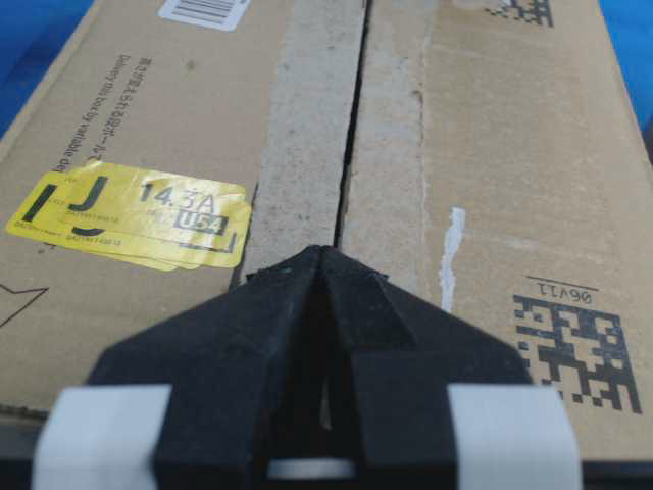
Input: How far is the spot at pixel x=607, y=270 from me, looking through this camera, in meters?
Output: 0.182 meters
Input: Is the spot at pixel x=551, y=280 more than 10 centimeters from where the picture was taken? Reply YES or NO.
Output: YES
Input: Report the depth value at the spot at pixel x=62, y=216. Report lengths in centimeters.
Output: 16.7 centimeters
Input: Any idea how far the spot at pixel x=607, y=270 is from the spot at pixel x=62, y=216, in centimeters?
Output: 14.9 centimeters
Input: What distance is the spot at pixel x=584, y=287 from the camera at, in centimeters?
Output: 17.9 centimeters
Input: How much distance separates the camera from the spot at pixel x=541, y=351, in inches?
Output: 6.6 inches
